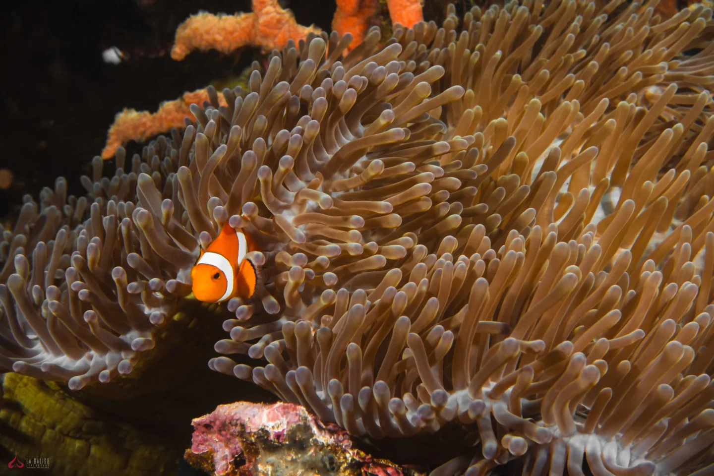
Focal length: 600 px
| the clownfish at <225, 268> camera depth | 38 cm. |
